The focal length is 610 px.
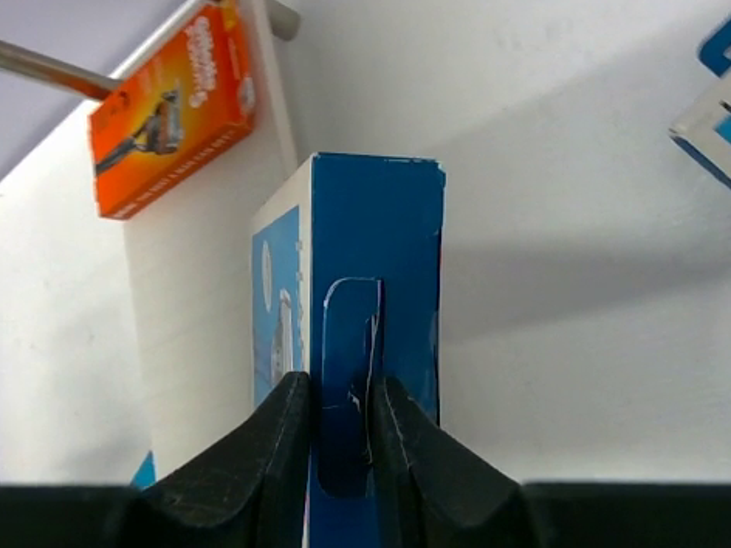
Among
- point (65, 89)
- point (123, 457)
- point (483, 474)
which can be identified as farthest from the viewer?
point (123, 457)

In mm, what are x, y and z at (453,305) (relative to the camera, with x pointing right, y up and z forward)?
(57, -21, 398)

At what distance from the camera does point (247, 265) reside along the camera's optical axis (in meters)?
0.426

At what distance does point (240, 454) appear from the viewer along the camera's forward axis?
0.294ft

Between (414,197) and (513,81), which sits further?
(513,81)

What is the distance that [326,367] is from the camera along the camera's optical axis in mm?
132

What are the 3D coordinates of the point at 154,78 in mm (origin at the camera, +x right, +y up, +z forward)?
(-162, 150, 465)

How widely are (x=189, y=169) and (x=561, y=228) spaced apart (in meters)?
0.271

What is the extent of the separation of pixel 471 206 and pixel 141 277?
281 millimetres

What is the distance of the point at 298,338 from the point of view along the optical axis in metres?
0.150

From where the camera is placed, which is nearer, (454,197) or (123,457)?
(454,197)

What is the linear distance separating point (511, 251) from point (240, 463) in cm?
31.2

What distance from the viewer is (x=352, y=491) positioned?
0.136m

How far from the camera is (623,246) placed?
0.337 metres

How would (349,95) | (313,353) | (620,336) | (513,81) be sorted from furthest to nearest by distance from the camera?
(349,95) → (513,81) → (620,336) → (313,353)

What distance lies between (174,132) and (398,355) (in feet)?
1.194

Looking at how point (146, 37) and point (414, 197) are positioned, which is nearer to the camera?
point (414, 197)

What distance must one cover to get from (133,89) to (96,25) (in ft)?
0.657

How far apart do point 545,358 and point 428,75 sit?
206 millimetres

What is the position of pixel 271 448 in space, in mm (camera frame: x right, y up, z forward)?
(-14, -27, 92)

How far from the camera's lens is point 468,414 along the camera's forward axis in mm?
385

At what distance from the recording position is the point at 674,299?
319 millimetres

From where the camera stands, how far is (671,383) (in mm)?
316
